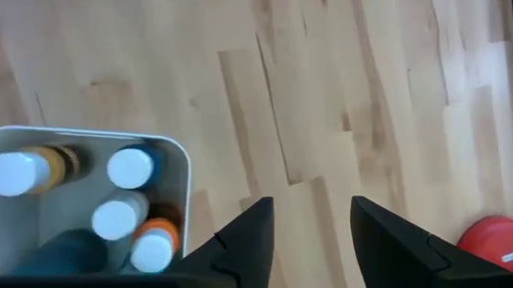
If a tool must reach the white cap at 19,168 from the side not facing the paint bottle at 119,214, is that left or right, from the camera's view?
left
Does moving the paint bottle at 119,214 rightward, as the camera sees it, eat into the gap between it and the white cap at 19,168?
no
